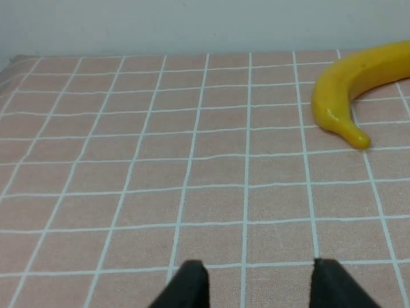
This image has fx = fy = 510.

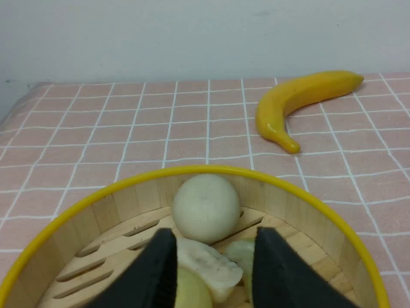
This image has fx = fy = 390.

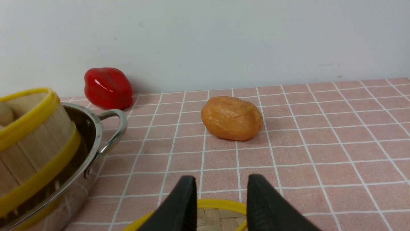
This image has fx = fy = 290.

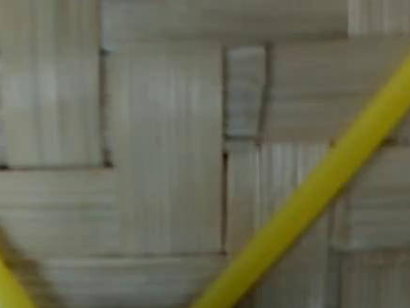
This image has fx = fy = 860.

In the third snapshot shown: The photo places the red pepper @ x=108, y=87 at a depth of 0.487 m.
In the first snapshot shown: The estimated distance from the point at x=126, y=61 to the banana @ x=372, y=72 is 0.257 m.
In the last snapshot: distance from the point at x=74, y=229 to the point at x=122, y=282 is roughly 0.011 m
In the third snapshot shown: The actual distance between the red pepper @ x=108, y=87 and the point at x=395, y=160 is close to 0.423 m.
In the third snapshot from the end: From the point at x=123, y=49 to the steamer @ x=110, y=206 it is 0.313 m.
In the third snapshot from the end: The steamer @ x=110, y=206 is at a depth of 0.293 m.
